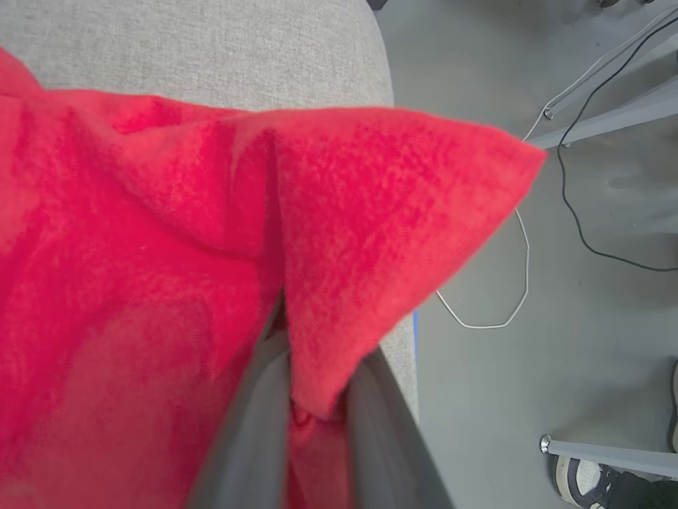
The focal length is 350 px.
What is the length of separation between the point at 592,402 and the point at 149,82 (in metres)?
1.295

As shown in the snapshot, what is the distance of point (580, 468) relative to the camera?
92.6 centimetres

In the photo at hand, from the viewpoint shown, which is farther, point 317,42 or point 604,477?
point 604,477

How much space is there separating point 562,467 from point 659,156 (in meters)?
1.121

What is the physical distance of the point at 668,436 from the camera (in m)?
1.175

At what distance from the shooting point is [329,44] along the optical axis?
0.238 meters

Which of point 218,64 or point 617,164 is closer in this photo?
point 218,64

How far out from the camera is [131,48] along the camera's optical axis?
0.165 meters

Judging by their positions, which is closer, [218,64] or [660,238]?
[218,64]

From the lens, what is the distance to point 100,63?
0.511 feet

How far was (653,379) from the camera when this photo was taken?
3.896 feet

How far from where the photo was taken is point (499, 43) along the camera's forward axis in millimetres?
1128

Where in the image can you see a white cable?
(489,327)

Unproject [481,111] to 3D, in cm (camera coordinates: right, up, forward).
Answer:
(41.3, 41.5, 104.9)

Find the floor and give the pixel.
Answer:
[489, 426]

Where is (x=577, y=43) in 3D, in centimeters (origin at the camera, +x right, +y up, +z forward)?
(85.2, 75.5, 129.4)

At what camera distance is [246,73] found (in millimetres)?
198

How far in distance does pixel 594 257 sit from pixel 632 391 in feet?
1.398

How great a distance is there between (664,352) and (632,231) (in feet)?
1.381
